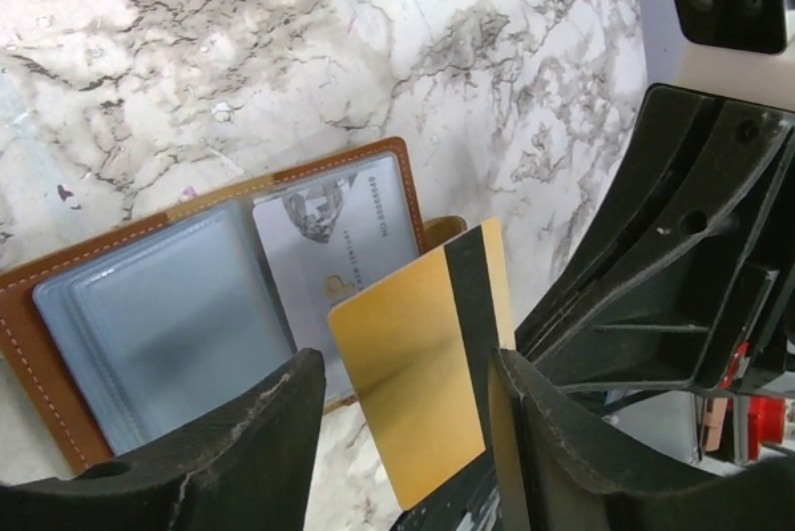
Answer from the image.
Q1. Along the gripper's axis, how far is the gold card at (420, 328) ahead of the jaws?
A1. 0.9 cm.

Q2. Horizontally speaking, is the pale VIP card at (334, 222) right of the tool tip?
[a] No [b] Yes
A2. [a]

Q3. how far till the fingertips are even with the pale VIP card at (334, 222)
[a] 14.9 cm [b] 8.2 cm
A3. [b]

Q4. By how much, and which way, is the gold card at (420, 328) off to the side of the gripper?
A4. Right by 0.3 cm.

